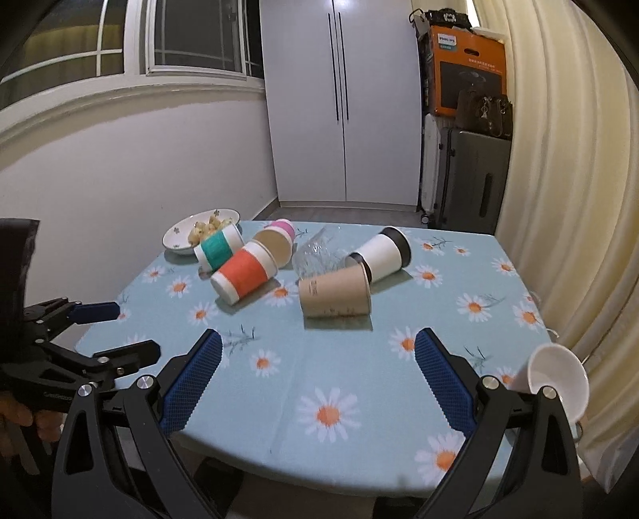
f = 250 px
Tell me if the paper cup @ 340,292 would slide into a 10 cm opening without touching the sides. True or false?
true
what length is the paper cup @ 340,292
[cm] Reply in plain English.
I'd put the paper cup @ 340,292 at 8.8 cm.
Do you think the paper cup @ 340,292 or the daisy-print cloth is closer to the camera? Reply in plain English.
The nearer one is the daisy-print cloth.
